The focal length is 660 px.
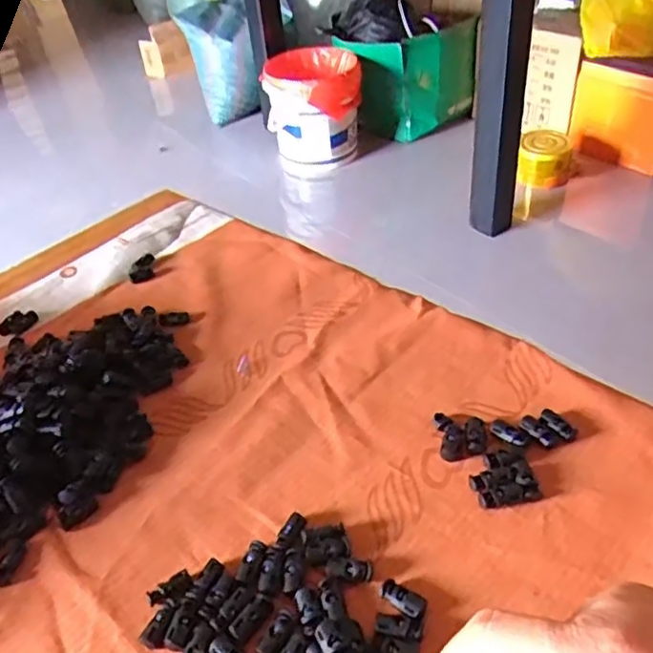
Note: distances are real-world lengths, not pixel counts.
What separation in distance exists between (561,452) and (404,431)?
4.32 inches

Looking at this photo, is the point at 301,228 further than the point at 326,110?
Yes

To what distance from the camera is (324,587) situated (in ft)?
1.27

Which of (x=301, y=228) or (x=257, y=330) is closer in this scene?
(x=257, y=330)

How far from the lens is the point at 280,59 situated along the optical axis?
1.76m

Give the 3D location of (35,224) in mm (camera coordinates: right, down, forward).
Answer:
(-936, -327, 2111)

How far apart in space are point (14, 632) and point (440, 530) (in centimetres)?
26.4

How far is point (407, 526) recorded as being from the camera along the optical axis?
1.367 feet

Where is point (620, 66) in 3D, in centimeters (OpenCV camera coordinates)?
(72.2, -64.0, 161.4)

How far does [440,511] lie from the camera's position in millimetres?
427

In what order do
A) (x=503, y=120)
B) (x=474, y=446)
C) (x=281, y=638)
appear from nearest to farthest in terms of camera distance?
(x=281, y=638)
(x=474, y=446)
(x=503, y=120)

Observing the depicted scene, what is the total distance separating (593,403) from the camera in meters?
0.48

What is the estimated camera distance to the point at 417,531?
41.4cm

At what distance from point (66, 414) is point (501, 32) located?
102.0cm

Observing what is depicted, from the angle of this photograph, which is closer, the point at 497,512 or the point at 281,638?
the point at 281,638

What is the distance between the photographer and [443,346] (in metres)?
0.54

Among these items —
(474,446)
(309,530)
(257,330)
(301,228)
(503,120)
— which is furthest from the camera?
(301,228)

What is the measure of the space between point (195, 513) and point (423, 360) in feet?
0.71

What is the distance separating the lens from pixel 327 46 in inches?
70.59

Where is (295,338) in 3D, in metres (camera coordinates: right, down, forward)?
(-0.027, 0.010, 0.569)

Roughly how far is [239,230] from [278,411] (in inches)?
10.63

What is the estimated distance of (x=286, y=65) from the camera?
1.77m

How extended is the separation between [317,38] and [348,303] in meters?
1.43
